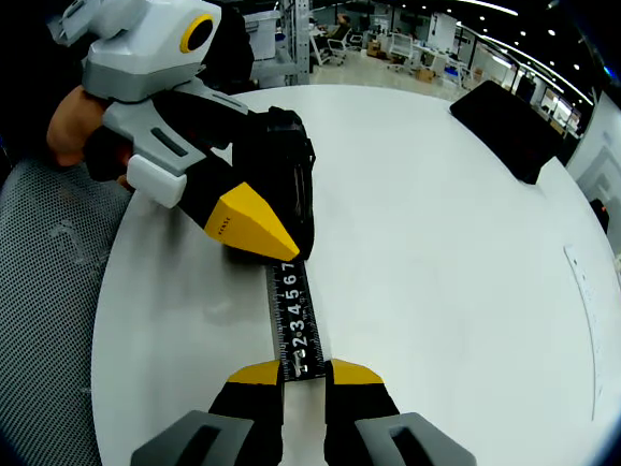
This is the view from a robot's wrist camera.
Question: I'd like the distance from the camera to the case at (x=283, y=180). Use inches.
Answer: ~4.8 inches.

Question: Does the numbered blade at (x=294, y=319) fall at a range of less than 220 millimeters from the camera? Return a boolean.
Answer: True

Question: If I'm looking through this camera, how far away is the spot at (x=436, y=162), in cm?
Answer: ~24.8 centimeters.

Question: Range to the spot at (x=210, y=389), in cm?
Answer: ~10.8 centimeters.

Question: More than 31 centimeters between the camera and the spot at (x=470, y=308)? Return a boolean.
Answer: False

